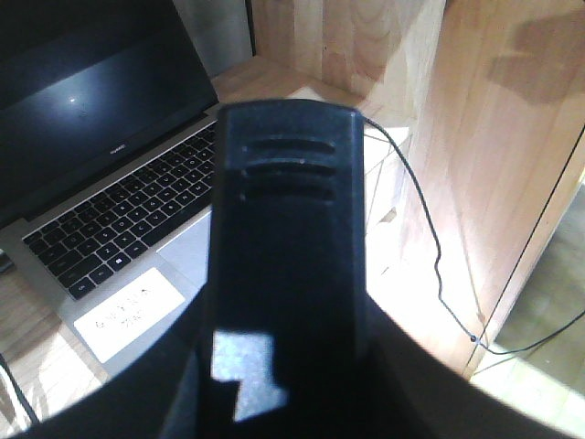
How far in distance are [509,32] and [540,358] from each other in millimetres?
902

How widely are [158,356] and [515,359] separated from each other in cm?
126.7

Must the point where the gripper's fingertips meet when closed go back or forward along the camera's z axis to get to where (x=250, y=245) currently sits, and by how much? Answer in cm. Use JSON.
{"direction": "back", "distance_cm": 3.0}

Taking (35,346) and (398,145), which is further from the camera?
(398,145)

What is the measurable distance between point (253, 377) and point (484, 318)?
37.22 inches

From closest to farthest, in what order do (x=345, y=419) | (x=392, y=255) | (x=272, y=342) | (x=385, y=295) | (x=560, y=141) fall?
(x=345, y=419), (x=272, y=342), (x=560, y=141), (x=392, y=255), (x=385, y=295)

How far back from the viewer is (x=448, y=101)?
0.677 m

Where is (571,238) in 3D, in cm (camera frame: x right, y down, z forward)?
(90.1, 12.6, 141.2)

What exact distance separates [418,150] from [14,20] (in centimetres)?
59.8

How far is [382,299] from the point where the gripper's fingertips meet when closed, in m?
0.841

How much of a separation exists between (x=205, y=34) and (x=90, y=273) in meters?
0.453

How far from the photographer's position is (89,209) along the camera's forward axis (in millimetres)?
471

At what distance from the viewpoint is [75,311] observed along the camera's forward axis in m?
0.386

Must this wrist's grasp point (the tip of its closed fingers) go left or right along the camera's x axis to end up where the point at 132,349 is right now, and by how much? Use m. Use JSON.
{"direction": "left", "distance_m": 0.119}

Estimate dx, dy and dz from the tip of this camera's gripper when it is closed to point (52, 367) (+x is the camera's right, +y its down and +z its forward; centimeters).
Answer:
(-18.4, 10.6, 24.2)

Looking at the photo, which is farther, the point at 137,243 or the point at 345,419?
the point at 137,243

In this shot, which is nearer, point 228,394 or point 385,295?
point 228,394

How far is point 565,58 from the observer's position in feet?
1.773

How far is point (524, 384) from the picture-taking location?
108.7cm

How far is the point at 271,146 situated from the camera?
97mm

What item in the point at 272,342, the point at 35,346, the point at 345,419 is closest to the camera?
the point at 345,419

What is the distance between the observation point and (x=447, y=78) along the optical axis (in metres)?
0.657

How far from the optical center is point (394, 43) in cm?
53.3

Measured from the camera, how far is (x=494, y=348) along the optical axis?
1147 millimetres

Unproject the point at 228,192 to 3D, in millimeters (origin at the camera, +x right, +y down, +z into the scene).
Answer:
(-11, -1, 94)

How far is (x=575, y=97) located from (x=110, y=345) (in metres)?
0.584

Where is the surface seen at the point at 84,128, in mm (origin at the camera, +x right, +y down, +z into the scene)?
(-214, -75, 492)
